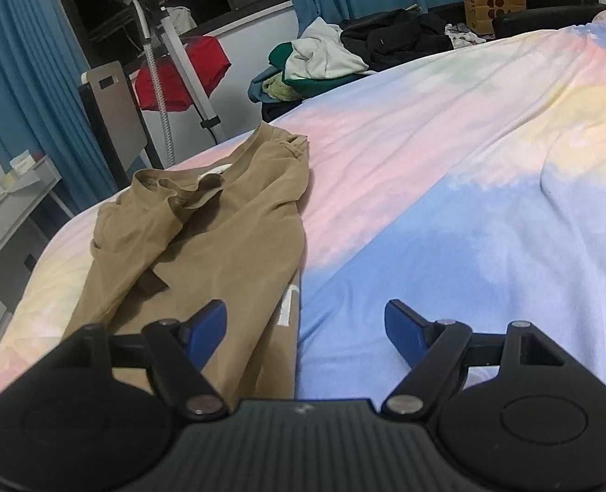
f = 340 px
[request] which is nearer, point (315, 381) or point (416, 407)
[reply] point (416, 407)
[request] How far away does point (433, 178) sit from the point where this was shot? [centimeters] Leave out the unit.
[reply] 32.7
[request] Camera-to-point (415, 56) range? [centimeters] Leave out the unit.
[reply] 103.0
